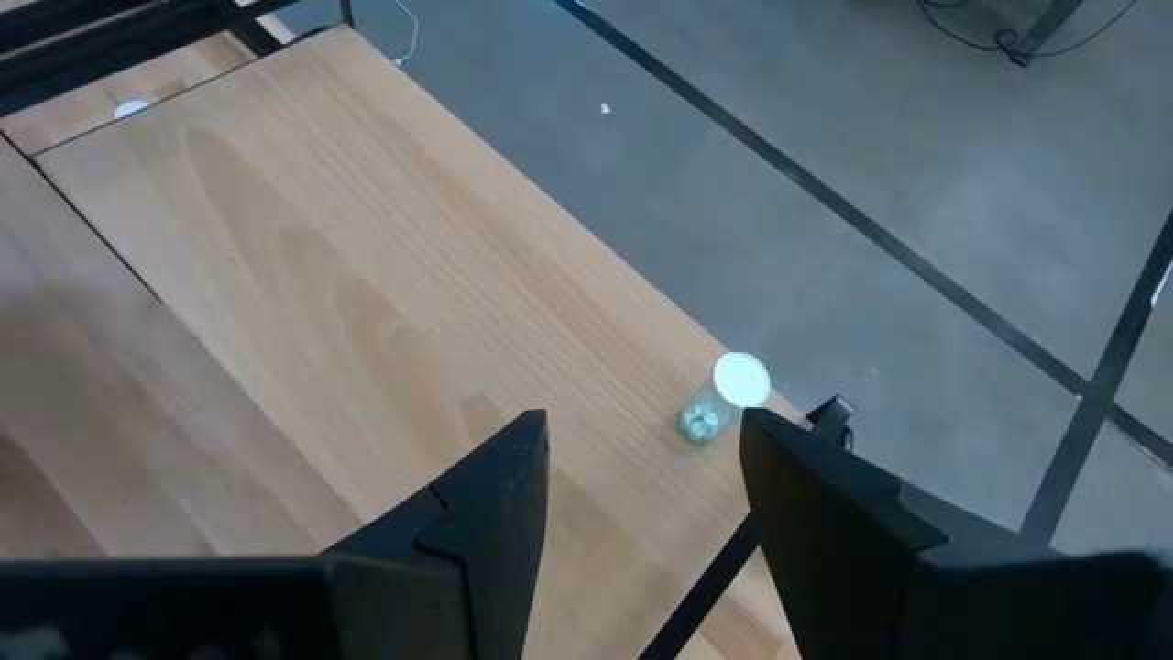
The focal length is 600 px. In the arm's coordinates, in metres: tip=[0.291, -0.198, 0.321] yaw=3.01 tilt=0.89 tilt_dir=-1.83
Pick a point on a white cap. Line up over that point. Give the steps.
White cap: pixel (739, 369)
Where the gripper would land: (562, 571)
Offset right in the image ~ 0.070 m
Offset up in the image ~ 0.075 m
Image right, in the arm's axes = (cos(yaw), sin(yaw)) = (cos(3.01), sin(3.01)) = (-0.991, 0.131)
Image up, in the arm's axes = (-sin(yaw), cos(yaw)) = (-0.131, -0.991)
Move = offset right * image right + offset up * image up = 0.070 * (-0.991, 0.131) + 0.075 * (-0.131, -0.991) = (-0.079, -0.065) m
Target = tip + move = (0.291, -0.198) + (-0.079, -0.065) = (0.212, -0.263) m
Distance to move = sqrt((-0.079)**2 + (-0.065)**2) = 0.102 m
Already lined up (within 0.02 m)? 0.102 >= 0.02, so no
